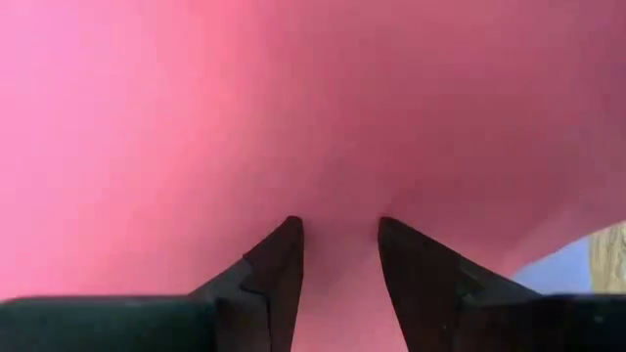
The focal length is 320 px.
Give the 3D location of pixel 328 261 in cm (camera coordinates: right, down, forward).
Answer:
(0.4, 2.9, 11.2)

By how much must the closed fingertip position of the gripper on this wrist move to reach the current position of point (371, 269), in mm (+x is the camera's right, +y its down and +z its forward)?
(10, 14, 5)

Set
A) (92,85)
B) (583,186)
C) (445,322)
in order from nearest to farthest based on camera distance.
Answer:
(445,322), (92,85), (583,186)

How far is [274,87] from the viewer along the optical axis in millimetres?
101

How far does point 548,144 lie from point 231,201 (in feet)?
0.369

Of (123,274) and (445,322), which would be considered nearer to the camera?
(445,322)

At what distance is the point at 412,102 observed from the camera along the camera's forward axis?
105mm

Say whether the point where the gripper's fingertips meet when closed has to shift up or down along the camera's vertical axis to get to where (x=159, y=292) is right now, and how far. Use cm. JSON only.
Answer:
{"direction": "down", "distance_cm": 2.2}

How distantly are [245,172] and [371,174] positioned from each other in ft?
0.138

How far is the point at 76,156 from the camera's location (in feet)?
0.318

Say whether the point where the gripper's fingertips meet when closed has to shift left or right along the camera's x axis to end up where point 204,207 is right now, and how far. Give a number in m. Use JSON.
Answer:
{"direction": "left", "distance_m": 0.047}

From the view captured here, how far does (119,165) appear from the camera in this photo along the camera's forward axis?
0.329 feet

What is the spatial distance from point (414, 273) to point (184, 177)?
7.6cm

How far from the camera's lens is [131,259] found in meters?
0.108

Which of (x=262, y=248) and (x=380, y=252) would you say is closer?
(x=262, y=248)

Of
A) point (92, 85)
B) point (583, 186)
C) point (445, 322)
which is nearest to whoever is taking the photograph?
point (445, 322)

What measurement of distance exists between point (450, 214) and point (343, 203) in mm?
38

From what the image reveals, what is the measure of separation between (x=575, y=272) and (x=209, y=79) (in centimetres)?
14.6

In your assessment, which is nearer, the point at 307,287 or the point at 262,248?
the point at 262,248

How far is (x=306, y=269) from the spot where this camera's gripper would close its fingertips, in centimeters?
1.9

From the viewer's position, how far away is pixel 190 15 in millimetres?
93

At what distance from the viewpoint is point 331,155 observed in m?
0.105

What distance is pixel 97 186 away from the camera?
0.329 feet

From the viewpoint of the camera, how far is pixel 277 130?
0.103 metres

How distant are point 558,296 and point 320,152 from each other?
3.00 inches

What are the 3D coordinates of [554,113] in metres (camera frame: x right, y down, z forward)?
(0.083, -0.023, 0.109)

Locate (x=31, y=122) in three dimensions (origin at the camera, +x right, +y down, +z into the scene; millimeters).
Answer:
(-84, -17, 93)
